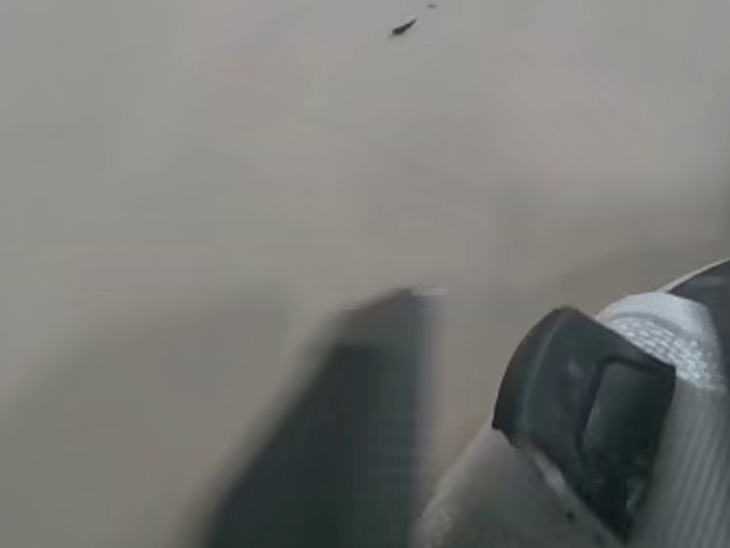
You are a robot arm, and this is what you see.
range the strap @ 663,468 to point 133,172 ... 85 mm.
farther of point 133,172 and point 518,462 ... Point 133,172.
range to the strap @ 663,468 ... 82 mm.
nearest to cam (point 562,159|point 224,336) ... Point 224,336.
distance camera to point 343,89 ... 143 mm.
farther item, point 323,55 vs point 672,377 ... Point 323,55.
